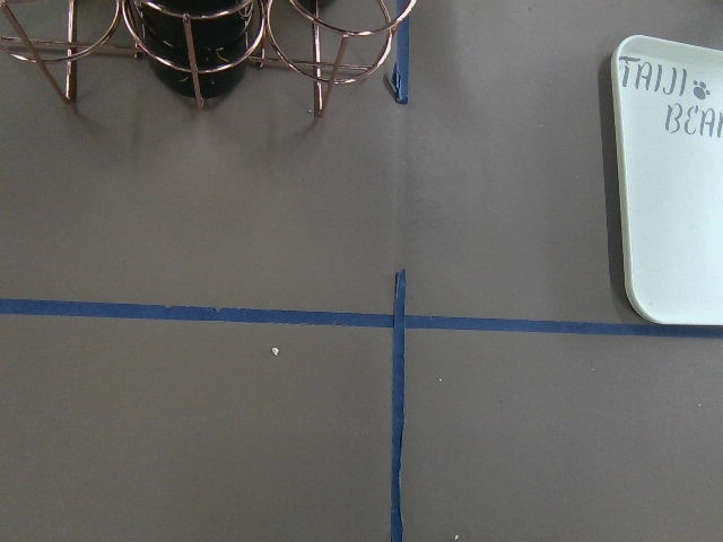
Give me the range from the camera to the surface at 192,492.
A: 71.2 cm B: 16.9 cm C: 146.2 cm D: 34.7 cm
D
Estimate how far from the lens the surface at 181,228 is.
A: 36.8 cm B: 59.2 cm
A
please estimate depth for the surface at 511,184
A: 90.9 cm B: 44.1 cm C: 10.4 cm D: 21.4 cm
B
